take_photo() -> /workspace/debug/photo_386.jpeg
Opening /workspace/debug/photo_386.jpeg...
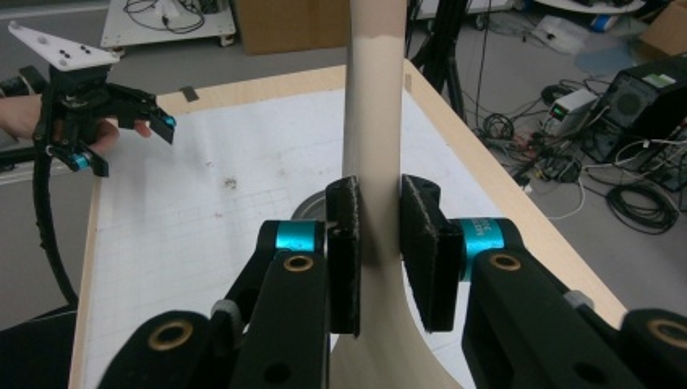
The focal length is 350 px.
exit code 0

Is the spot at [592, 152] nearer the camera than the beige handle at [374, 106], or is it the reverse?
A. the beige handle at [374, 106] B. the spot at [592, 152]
A.
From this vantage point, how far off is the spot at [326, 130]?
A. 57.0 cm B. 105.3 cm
A.
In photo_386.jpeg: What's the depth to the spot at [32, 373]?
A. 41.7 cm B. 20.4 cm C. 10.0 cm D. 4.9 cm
A.
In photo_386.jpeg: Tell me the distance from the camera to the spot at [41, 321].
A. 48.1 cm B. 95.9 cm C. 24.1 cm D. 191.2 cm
A.
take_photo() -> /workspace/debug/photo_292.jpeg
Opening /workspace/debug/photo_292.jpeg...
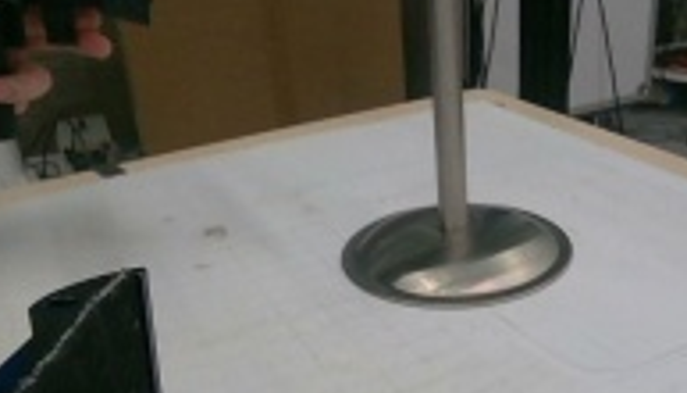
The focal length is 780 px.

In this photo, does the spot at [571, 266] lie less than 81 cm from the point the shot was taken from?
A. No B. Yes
B.
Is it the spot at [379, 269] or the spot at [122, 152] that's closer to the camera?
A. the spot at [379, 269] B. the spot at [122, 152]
A.
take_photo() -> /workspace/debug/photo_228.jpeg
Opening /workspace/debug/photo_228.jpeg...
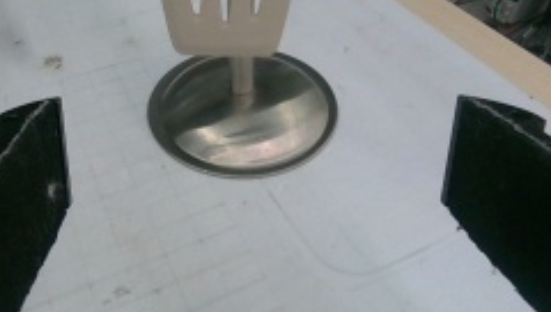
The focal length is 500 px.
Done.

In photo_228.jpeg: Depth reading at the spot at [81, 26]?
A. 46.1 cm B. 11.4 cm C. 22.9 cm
A.
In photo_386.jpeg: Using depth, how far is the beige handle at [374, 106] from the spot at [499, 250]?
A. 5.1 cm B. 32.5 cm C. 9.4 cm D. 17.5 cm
A.
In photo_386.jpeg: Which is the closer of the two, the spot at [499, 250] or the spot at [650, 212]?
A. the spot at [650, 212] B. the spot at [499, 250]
B.
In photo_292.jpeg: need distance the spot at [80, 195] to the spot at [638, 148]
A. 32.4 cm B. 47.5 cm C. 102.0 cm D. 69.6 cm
B.
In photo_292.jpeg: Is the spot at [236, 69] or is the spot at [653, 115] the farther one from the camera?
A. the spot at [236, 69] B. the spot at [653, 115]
B.
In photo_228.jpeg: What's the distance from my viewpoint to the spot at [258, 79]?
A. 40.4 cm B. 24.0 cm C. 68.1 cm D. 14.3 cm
A.
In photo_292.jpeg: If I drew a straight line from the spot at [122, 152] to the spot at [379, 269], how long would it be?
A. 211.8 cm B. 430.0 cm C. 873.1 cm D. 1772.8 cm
A.
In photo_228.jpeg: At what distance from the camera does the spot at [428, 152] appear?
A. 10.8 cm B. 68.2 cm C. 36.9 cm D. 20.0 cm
C.
